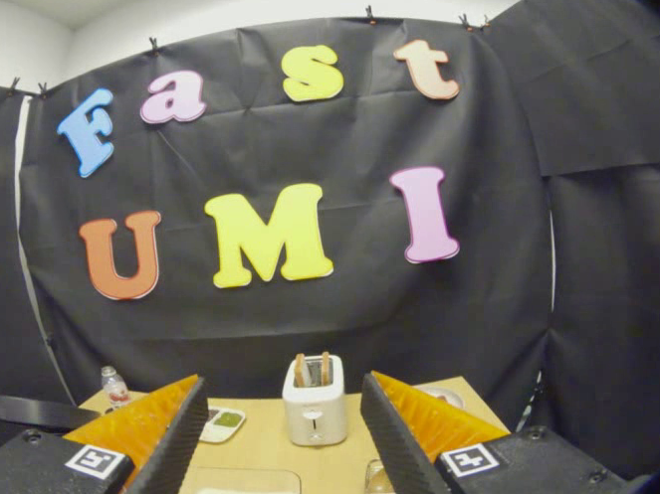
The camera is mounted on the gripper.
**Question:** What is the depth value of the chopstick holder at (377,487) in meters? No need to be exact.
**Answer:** 0.36

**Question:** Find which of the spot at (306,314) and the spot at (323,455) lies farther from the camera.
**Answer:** spot at (306,314)

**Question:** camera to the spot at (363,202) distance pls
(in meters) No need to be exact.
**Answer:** 0.92

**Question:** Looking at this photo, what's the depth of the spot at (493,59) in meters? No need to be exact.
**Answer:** 0.92

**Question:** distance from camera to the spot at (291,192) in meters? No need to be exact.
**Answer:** 0.92

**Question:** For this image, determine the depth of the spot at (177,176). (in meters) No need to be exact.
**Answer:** 0.89

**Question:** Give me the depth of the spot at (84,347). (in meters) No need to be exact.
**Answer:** 0.82

